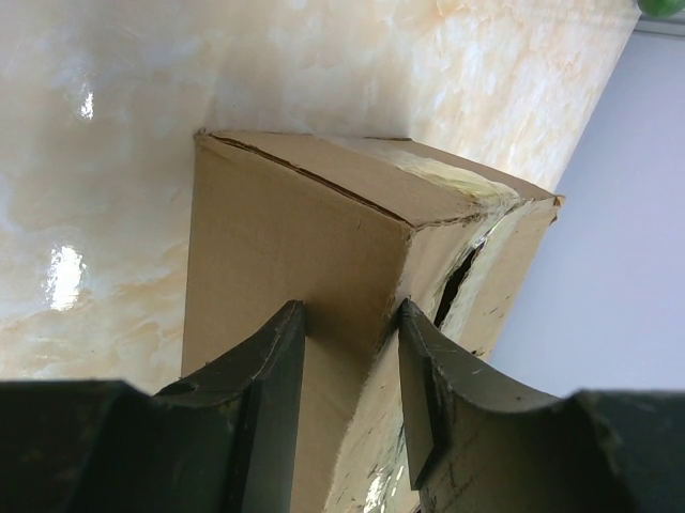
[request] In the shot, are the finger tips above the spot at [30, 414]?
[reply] Yes
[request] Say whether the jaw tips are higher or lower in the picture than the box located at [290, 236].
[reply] Lower
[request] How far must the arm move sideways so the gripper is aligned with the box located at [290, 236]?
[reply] Left: 2.1 centimeters
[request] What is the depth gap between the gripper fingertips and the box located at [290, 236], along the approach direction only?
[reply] 1.6 centimeters
